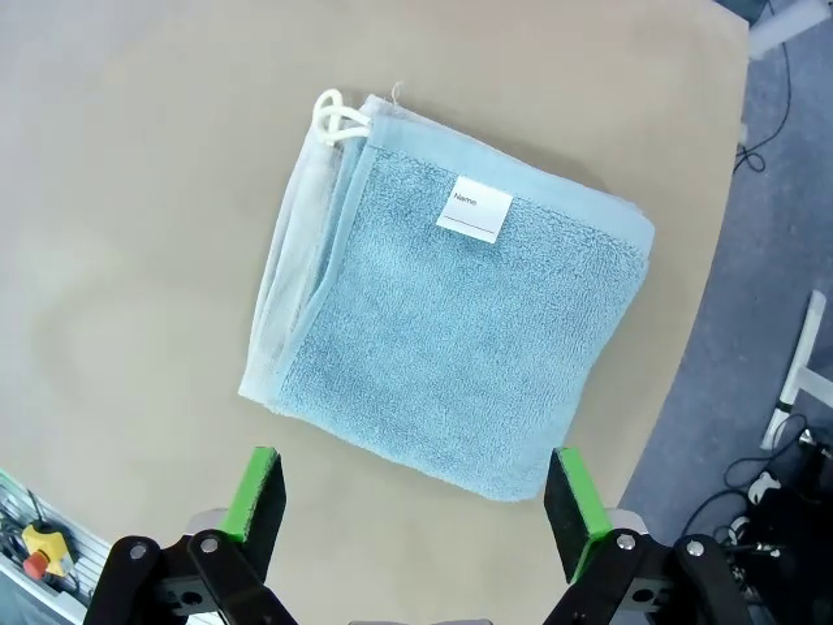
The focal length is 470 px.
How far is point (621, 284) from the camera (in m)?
0.241
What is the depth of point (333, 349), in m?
0.261
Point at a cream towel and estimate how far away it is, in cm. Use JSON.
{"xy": [280, 300], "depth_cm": 26.3}
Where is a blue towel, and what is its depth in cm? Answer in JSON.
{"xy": [456, 314], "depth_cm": 25.5}
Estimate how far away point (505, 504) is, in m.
0.315
